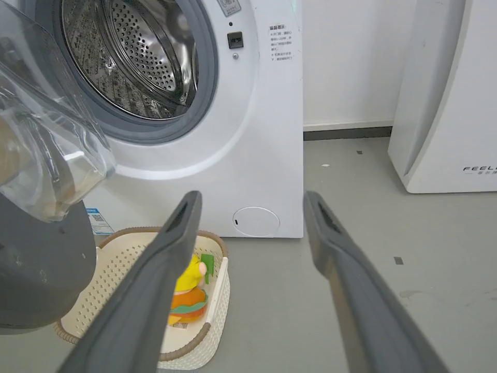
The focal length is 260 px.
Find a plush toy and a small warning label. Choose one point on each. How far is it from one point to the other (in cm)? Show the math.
Plush toy: at (187, 307), depth: about 49.7 cm
Small warning label: at (102, 228), depth: about 71.9 cm
Offset across the image: about 31.6 cm
Depth offset = 71.9 - 49.7 = 22.2 cm
Distance = sqrt(offset across the image^2 + depth offset^2) = sqrt(31.6^2 + 22.2^2) = 38.6 cm
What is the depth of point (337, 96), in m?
0.89
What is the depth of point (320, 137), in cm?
99.3
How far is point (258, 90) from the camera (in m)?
0.41
